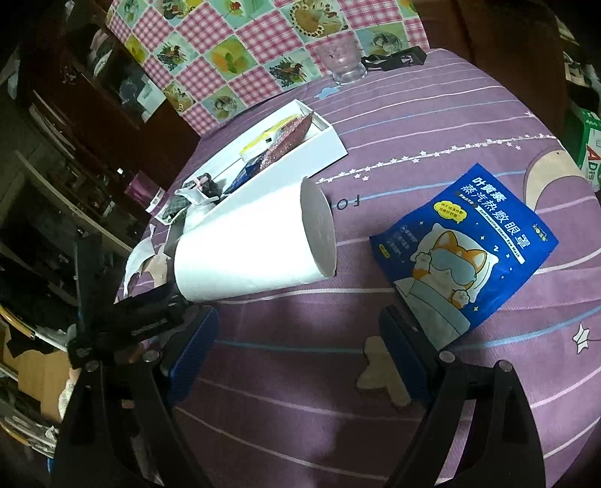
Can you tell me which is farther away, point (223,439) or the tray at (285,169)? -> The tray at (285,169).
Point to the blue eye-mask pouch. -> (466,255)
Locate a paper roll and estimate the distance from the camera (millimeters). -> (255,244), 154 mm
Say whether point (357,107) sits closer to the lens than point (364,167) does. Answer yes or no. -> No.
